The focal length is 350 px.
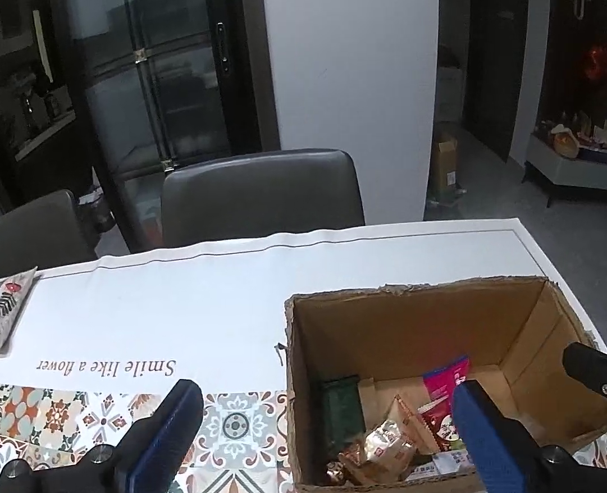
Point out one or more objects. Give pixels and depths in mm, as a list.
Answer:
- table (231, 301): 481 mm

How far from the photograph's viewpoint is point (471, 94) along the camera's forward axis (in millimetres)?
2855

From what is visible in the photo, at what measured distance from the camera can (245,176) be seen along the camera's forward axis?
609 mm

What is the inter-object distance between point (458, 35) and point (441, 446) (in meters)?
3.596

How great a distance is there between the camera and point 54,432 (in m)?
0.322

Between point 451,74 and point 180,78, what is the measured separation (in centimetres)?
271.4

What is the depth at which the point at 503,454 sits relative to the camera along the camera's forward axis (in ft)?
0.225

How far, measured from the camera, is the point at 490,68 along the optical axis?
2423 mm

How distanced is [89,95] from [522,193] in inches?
100.76

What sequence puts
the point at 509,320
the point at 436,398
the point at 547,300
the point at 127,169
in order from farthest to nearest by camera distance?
the point at 127,169
the point at 436,398
the point at 509,320
the point at 547,300

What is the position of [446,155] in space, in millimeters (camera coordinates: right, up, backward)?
(586, 395, -1323)

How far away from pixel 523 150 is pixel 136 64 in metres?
2.491

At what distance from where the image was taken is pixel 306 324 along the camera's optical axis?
0.277 metres

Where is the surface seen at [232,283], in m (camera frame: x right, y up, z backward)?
(-0.107, -0.055, -0.509)

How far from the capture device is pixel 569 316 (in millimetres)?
218

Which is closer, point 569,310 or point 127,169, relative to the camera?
point 569,310

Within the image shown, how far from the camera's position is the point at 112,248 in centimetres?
193.8

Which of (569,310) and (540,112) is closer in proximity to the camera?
(569,310)
